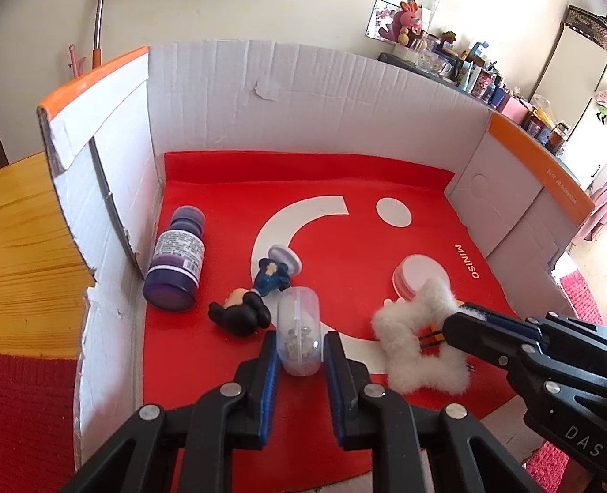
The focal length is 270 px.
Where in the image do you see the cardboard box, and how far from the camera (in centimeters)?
(301,97), 16.0 centimeters

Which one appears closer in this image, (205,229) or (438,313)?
(438,313)

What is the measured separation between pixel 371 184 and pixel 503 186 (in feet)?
0.40

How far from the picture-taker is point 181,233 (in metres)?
0.13

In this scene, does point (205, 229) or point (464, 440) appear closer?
point (464, 440)

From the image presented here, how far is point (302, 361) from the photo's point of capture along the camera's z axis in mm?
95

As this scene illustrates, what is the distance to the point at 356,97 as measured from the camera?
16.8cm

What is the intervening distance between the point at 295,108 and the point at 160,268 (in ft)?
0.42

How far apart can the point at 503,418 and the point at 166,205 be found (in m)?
0.26

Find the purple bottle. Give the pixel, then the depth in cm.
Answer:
(178, 265), 11.5 cm

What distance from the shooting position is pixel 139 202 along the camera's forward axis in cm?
12.9

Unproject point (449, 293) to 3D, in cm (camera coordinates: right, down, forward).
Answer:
(7.7, 2.3, 12.6)

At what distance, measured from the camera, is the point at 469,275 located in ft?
0.60

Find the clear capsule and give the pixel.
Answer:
(299, 336)

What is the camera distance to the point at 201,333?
0.391ft

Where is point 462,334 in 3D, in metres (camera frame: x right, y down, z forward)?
(0.077, 0.040, 0.109)

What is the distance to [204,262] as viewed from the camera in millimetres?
146

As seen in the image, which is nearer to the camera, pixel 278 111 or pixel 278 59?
pixel 278 59

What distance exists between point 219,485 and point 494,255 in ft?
0.83

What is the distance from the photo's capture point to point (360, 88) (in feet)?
0.53
